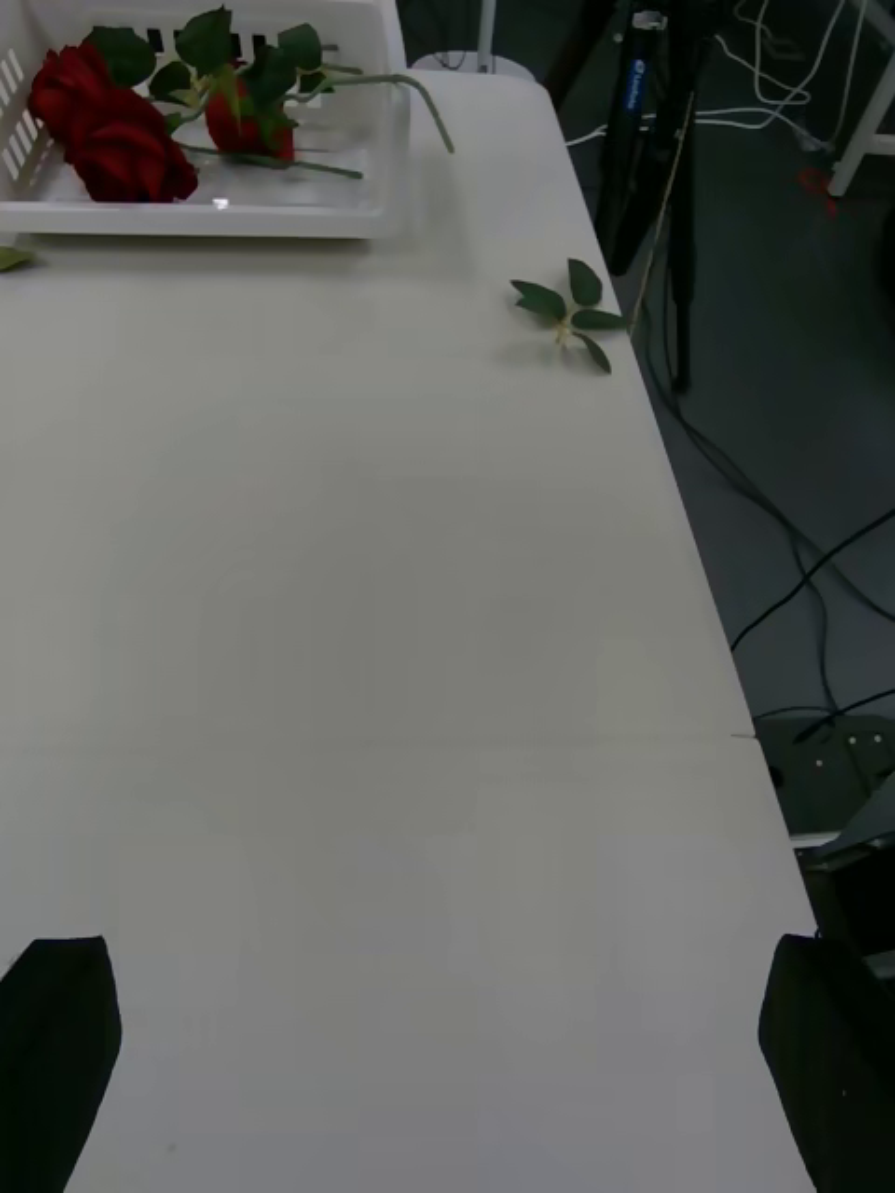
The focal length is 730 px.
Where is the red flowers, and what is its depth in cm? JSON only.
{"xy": [131, 137], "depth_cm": 59.2}
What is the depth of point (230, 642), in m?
0.41
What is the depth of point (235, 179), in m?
0.68
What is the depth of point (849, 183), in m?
2.42
